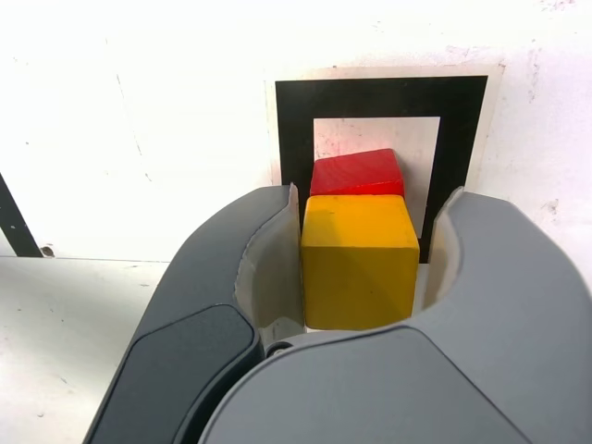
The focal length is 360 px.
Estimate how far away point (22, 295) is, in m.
0.268
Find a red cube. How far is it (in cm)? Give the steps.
Position in the image: (356, 173)
Endpoints: (313, 171), (402, 172)
Size in the image = √((402 - 313)² + (172 - 171)²) = 89 px
Real size ≈ 4.1 cm
Distance = focal length · real size / size in the image = 360 · 4.1 / 89 = 16.6 cm
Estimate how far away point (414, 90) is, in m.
0.169
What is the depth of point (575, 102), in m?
0.164
